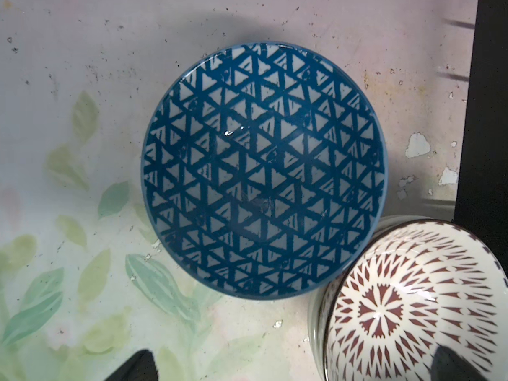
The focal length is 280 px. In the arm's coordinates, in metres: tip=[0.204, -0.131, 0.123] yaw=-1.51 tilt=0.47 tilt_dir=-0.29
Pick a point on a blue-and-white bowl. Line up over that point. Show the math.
Blue-and-white bowl: pixel (265, 170)
Going straight down, the gripper lands at: (279, 307)
Gap right in the image ≈ -0.002 m
Gap up in the image ≈ 0.060 m
Image right, in the arm's axes = (cos(yaw), sin(yaw)) = (cos(-1.51), sin(-1.51)) = (0.061, -0.998)
Image up, in the arm's axes = (-sin(yaw), cos(yaw)) = (0.998, 0.061)
Move = gap right * image right + gap up * image up = -0.002 * (0.061, -0.998) + 0.060 * (0.998, 0.061) = (0.060, 0.006) m
Goal = tip + move = (0.204, -0.131) + (0.060, 0.006) = (0.264, -0.125) m
Distance to move = sqrt(0.060^2 + 0.006^2) = 0.060 m
Lined up before moving (within 0.02 m)? 0.060 >= 0.02, so no
